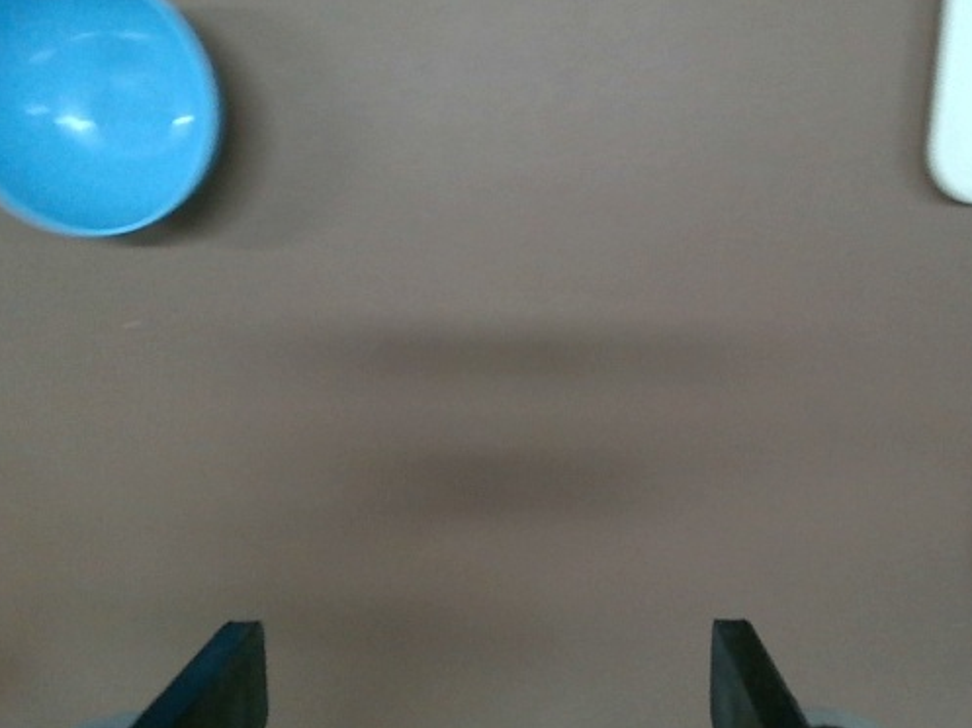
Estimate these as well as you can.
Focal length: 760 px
Question: Give the end-effector-frame move to the blue bowl at pixel (73, 83), all three parts.
Answer: 24.6 centimetres left, 18.7 centimetres up, 26.6 centimetres forward.

